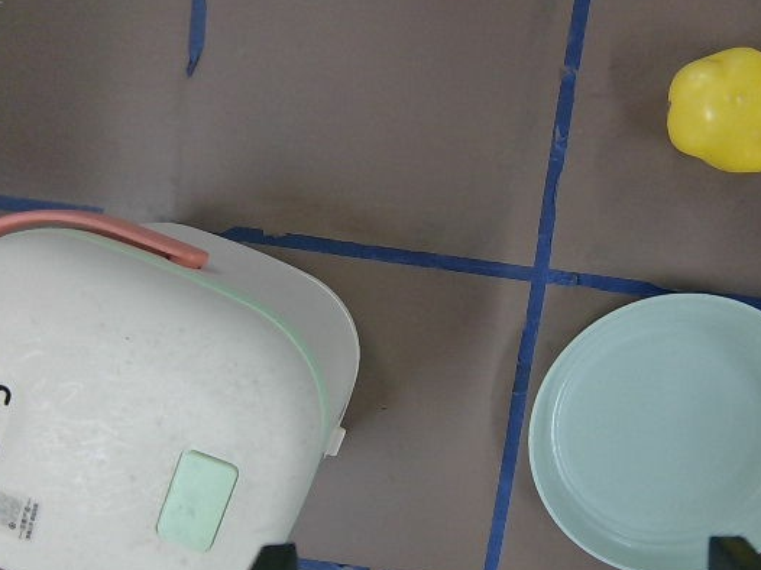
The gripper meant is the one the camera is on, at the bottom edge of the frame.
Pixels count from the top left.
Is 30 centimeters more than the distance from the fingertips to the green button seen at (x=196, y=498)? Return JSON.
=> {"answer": true}
